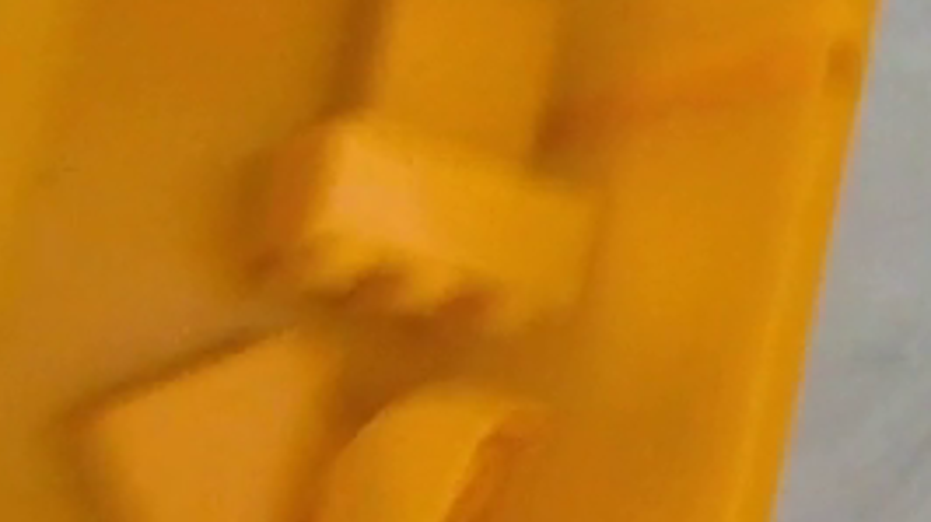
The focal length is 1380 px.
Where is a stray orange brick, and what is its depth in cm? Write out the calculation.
Position in the image: (204, 457)
Edges: (112, 514), (330, 418)
Apparent size = sqrt((330 - 112)**2 + (514 - 418)**2) = 238 px
Physical size ~ 4.0 cm
Distance = focal length * physical size / apparent size = 1380 * 4.0 / 238 = 23.2 cm
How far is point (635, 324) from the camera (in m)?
0.217
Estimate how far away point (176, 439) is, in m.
0.222
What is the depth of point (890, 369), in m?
0.301
